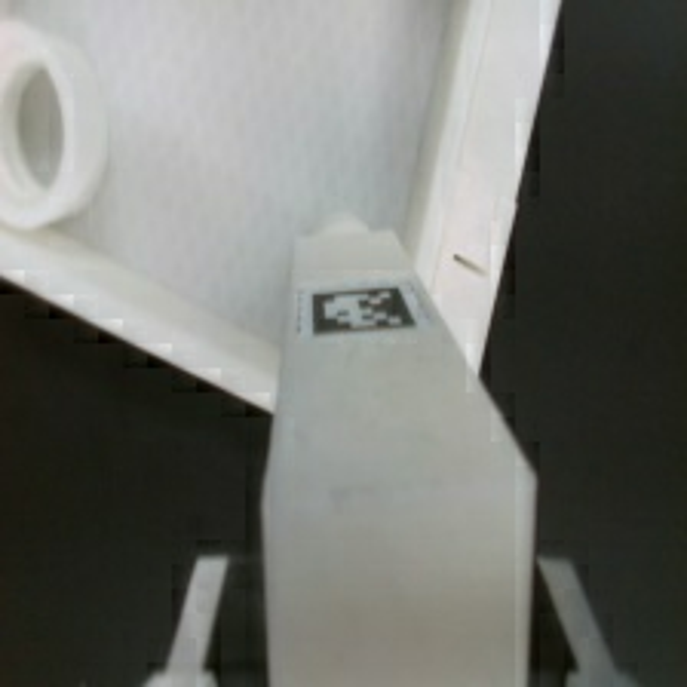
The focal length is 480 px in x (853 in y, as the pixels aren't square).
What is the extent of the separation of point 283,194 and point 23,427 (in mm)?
109

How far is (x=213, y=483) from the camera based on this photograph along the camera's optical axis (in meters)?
0.191

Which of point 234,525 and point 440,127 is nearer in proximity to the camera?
point 440,127

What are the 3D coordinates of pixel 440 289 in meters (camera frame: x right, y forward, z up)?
(0.030, 0.161, 0.009)

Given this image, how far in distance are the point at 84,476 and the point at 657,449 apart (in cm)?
23.5

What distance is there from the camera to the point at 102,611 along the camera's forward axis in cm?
19.3

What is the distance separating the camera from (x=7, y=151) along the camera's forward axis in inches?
6.11

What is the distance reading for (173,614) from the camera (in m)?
0.196

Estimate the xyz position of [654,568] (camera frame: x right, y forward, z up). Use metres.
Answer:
(0.135, 0.215, -0.057)

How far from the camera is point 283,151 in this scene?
177 millimetres

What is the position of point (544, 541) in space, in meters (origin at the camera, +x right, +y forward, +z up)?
(0.083, 0.207, -0.049)

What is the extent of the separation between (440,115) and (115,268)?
0.382 feet

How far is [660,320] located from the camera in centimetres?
20.2

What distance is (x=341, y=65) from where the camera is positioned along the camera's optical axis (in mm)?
175

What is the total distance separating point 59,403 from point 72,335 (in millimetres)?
16

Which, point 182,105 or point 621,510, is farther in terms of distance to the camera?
point 621,510

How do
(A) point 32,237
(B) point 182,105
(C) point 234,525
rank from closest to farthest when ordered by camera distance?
(A) point 32,237
(B) point 182,105
(C) point 234,525

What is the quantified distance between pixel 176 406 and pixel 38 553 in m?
0.063

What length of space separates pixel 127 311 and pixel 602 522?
19.4cm

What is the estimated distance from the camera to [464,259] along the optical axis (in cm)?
16.0

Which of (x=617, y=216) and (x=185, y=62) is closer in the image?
(x=185, y=62)

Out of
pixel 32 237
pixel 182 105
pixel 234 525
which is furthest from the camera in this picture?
pixel 234 525

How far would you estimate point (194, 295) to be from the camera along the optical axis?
0.590 feet
